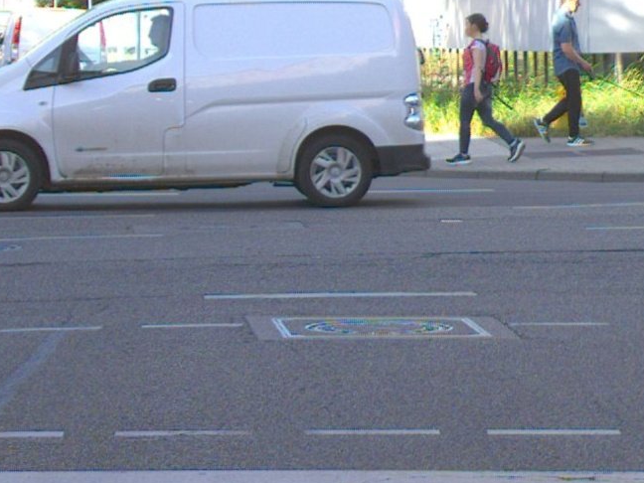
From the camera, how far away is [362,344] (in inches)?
627

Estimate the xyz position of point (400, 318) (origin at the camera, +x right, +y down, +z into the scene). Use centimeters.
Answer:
(40, 39, 1725)

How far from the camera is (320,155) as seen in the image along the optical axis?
92.9 ft

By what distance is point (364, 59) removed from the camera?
92.7 feet

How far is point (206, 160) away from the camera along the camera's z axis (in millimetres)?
28256

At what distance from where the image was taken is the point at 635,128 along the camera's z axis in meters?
40.3

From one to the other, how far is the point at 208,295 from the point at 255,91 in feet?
31.2

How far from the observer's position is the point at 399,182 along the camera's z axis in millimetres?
28339

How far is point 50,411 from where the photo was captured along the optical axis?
13.5m

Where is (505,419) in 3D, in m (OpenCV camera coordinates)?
(0.72, 0.69, 13.28)

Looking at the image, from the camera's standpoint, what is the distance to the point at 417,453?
12.3 metres

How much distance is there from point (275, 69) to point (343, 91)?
1.91 feet

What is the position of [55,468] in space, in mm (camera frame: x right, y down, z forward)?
(-925, 780, 11917)

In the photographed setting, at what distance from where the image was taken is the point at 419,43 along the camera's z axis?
28.3 metres
